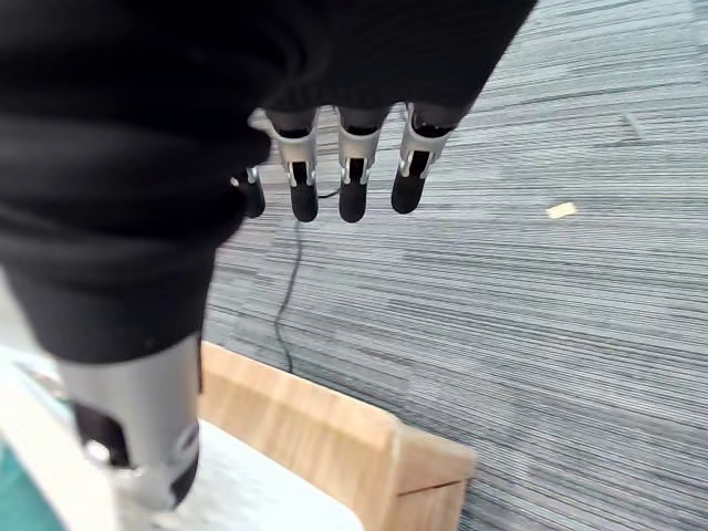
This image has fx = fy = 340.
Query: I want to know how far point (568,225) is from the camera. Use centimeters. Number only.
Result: 68.7
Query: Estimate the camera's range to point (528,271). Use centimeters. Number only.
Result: 67.8
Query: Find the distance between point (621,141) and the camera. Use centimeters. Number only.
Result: 71.6
